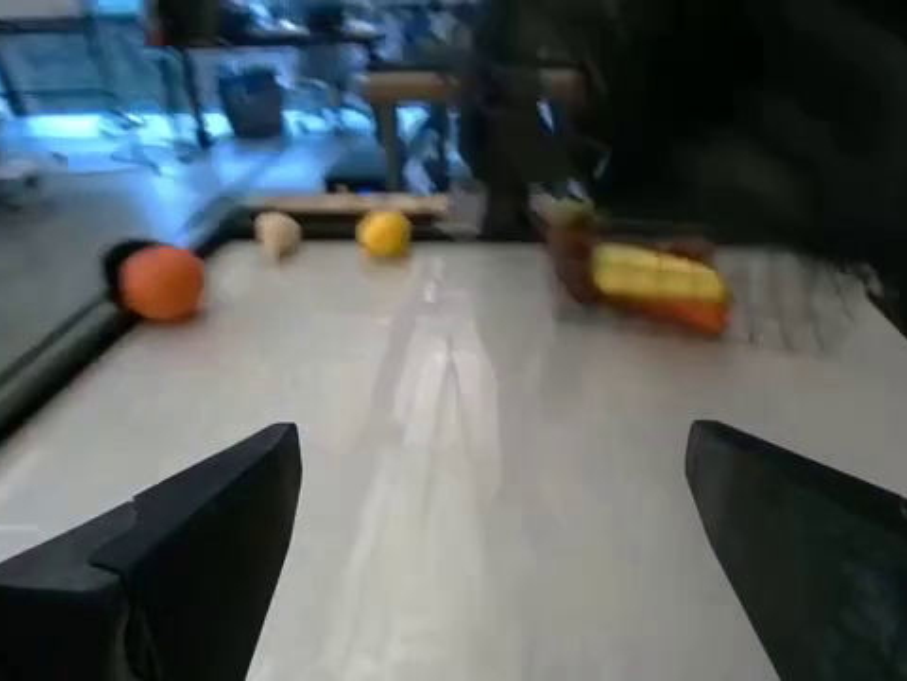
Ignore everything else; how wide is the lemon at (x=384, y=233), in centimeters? Close to 6.3 cm.
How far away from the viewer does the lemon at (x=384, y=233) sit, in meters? Its depth is about 0.699 m.
